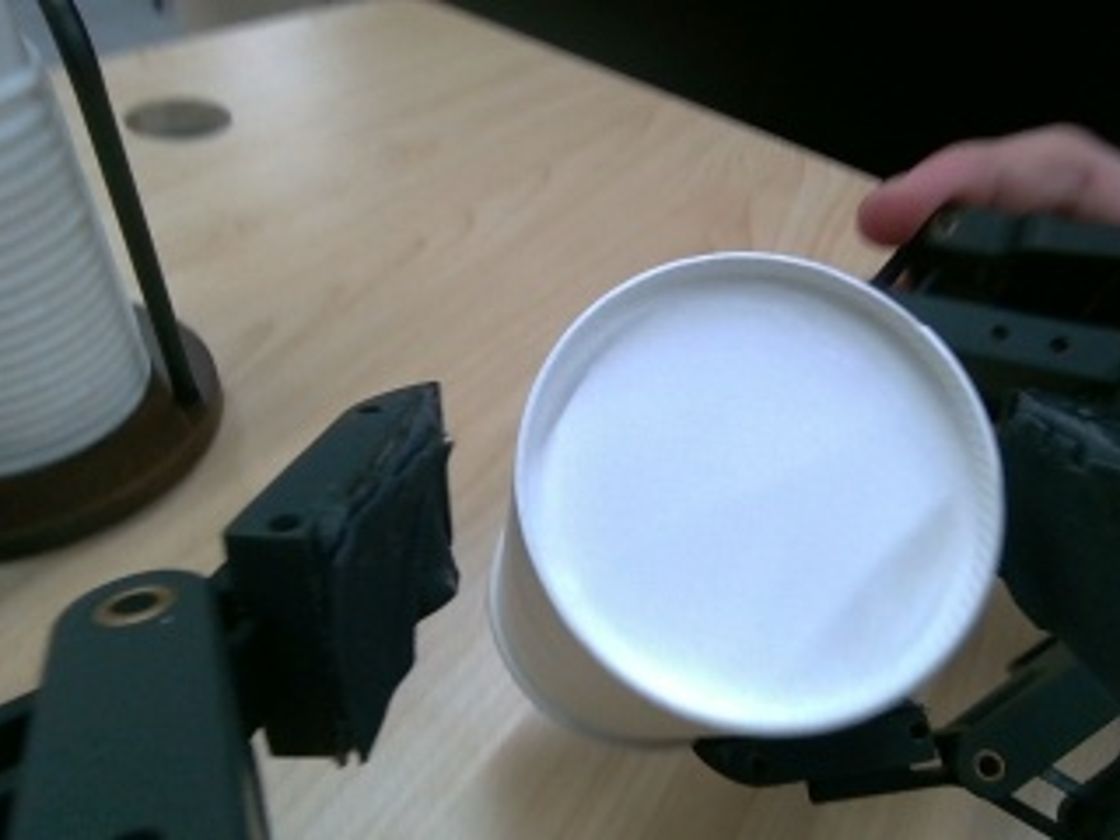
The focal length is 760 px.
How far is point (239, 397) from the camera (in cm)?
26.2
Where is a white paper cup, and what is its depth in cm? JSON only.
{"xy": [652, 586], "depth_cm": 10.5}
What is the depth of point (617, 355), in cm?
11.3
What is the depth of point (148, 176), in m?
0.349
